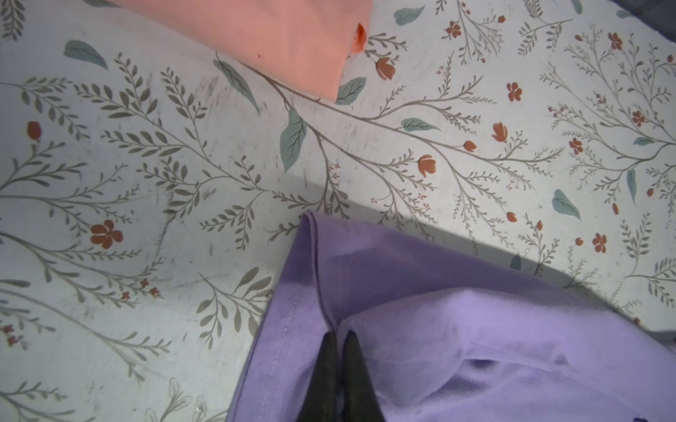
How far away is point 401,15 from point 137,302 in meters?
0.253

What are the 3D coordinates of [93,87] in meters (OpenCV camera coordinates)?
(-0.140, -0.066, 0.135)

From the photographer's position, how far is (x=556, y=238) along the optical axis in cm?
19.4

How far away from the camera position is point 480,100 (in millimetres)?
193

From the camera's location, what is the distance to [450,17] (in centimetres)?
19.5

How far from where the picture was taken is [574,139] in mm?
210

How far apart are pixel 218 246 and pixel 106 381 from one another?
0.081 meters

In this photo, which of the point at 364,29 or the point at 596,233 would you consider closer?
the point at 364,29

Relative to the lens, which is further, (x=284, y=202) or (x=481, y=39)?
(x=481, y=39)

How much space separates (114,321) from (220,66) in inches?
5.89

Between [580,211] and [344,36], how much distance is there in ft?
0.766

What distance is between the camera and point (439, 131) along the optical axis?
0.594ft

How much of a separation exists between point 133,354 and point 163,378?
2.0cm

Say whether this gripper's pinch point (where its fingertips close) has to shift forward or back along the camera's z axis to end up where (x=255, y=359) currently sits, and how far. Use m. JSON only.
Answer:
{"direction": "forward", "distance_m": 0.043}

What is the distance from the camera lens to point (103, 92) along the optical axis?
136 millimetres

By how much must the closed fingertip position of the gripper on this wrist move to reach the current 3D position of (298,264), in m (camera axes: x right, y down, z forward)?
(-0.024, -0.020, 0.053)

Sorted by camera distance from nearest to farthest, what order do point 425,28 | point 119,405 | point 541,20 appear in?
point 119,405, point 425,28, point 541,20

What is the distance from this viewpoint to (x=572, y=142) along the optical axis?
209 mm

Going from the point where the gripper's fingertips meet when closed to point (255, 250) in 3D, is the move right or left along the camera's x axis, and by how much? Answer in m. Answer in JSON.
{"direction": "left", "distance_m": 0.049}

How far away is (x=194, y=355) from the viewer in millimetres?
131

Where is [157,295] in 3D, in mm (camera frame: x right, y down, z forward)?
(-100, 43, 131)

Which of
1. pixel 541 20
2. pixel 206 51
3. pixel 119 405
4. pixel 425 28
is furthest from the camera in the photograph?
pixel 541 20

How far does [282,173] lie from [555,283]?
0.225 metres

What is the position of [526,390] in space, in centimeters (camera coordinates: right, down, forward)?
(13.4, 11.9, 16.8)

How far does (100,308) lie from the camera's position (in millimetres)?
125

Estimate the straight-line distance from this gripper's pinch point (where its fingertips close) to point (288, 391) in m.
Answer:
0.071

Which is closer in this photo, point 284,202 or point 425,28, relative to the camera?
point 284,202
